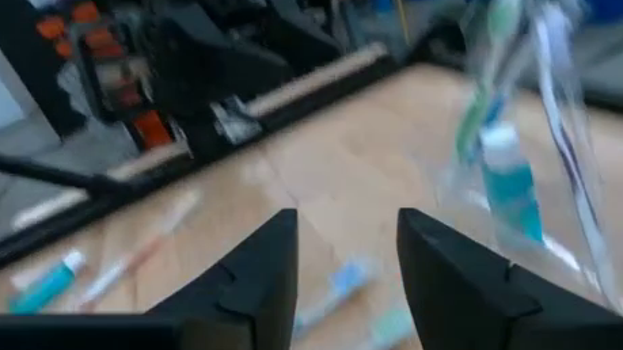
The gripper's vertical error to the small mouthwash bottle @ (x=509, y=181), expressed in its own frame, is 6.4 cm down.
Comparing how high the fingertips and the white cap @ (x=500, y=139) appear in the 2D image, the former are lower.
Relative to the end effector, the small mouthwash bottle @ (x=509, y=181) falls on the right.
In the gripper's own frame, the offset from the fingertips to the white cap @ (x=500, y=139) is 11.5 cm right, 3.7 cm down and 17.2 cm forward.
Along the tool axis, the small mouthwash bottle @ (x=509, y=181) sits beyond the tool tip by 16.6 cm.
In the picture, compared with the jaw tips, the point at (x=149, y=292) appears lower.
